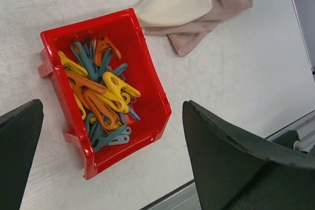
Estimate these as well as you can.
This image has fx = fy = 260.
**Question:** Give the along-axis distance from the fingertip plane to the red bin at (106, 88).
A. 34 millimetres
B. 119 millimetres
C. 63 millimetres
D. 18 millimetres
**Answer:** B

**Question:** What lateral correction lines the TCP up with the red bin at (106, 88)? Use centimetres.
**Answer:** left: 1.7 centimetres

